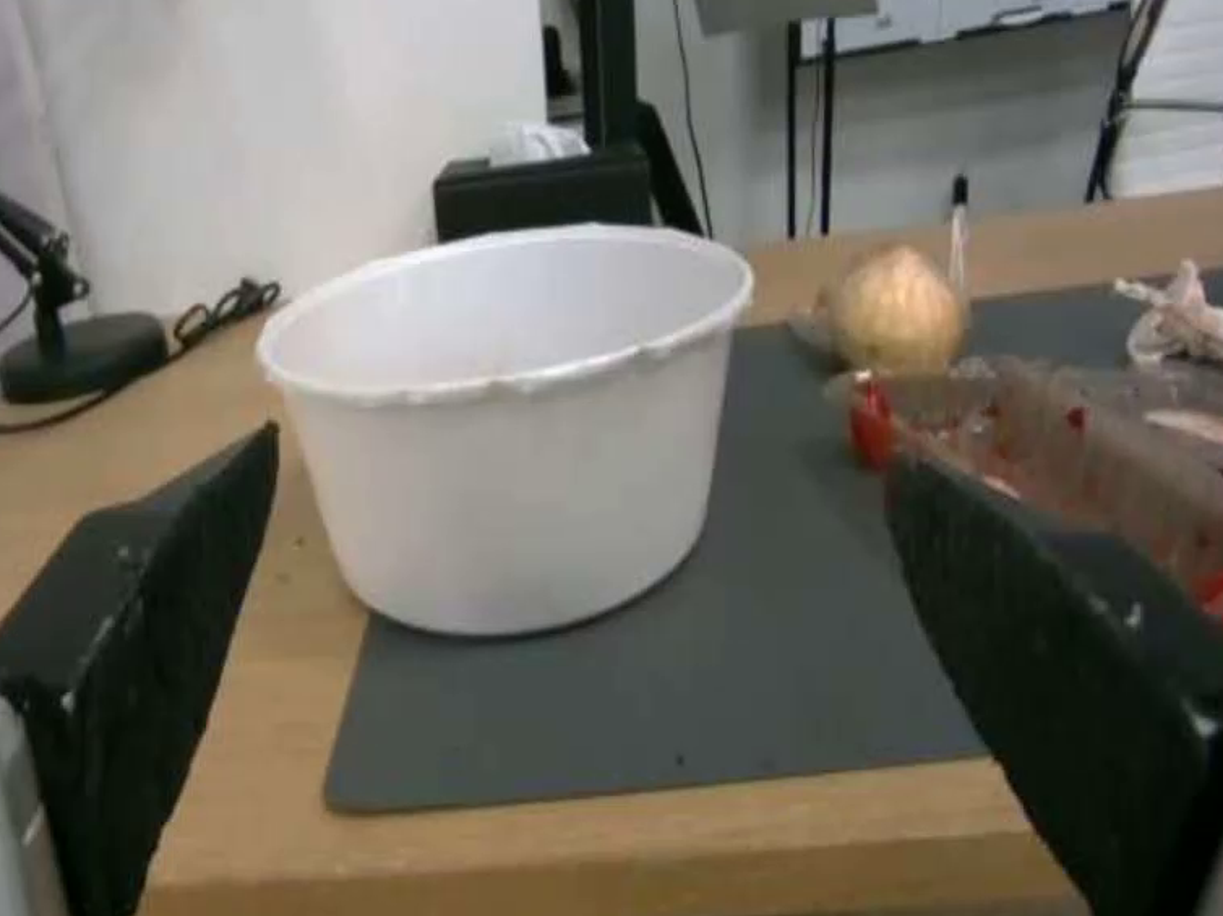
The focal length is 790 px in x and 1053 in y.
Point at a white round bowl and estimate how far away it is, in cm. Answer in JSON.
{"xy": [518, 423], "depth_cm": 28.5}
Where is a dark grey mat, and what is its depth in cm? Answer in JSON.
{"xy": [745, 668], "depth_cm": 30.1}
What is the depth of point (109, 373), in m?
0.68
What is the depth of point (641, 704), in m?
0.29
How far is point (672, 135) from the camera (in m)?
2.90
